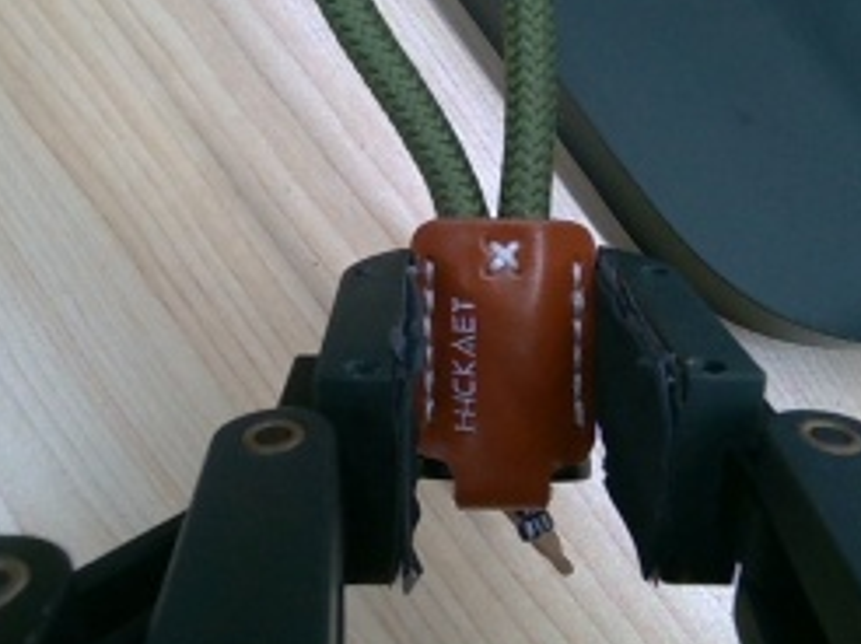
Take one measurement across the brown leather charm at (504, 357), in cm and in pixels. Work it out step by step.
Actual span ≈ 3.5 cm
Opposite edges: (504, 222), (504, 505)
Apparent span = 505 - 222 = 283 px
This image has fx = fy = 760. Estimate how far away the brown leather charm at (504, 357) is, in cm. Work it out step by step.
Depth = focal length · actual span / apparent span = 760 · 3.5 / 283 = 9.4 cm
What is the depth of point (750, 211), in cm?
22.6
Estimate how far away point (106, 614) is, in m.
0.063
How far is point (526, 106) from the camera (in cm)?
9.6
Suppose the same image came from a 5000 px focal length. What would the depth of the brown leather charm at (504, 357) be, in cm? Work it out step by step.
Depth = focal length · actual span / apparent span = 5000 · 3.5 / 283 = 61.8 cm
